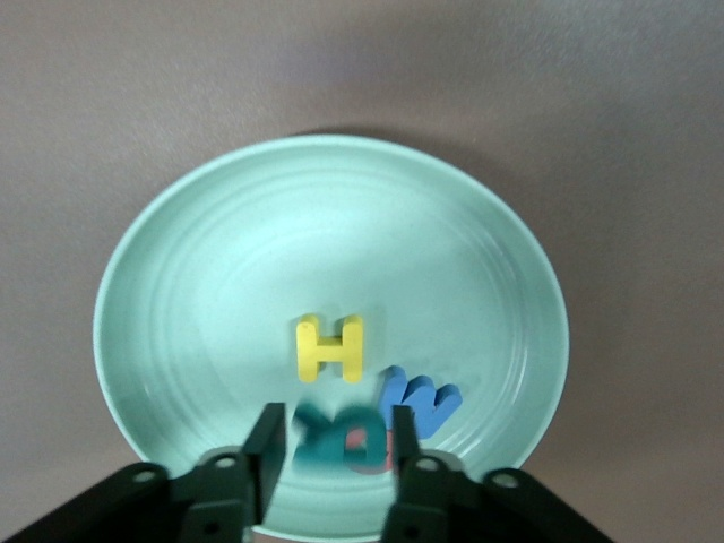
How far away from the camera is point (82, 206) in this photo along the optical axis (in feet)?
0.61

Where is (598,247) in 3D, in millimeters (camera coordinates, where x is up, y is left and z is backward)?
(13, -105, -195)

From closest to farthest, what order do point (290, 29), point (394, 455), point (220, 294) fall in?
point (394, 455) → point (290, 29) → point (220, 294)

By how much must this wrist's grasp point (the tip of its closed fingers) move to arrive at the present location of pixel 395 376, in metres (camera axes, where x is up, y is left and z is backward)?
(0.015, -0.025, -0.044)

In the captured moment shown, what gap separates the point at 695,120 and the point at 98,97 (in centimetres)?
23.8

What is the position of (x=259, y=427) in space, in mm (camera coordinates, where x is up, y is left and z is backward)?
(-50, 35, -145)

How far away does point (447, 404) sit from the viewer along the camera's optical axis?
0.21 m

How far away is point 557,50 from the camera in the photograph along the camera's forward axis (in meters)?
0.17

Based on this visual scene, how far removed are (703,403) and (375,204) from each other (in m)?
0.20

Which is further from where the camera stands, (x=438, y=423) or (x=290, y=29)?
(x=438, y=423)

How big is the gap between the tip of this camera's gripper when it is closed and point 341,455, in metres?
0.07

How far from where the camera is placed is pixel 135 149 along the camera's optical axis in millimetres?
177

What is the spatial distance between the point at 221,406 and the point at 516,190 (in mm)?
172

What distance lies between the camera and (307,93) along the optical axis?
6.70 inches

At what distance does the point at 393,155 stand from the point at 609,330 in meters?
0.14

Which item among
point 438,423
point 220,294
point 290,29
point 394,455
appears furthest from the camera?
point 438,423

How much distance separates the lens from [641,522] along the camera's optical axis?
0.854 feet

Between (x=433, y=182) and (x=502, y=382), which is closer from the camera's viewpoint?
(x=433, y=182)

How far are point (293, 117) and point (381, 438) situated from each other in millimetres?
155

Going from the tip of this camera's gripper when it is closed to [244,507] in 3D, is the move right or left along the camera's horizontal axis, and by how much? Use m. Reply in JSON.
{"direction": "left", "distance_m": 0.017}

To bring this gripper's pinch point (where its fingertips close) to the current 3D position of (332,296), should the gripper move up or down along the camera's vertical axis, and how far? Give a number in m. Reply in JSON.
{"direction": "up", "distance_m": 0.053}

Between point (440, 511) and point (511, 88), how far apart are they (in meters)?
0.15

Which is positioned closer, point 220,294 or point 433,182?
point 433,182

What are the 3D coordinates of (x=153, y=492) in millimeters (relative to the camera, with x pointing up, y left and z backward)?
(-53, 52, -107)

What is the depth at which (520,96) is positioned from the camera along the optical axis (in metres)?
0.17

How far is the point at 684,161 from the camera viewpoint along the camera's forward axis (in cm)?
18.2

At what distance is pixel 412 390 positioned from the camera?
211 mm
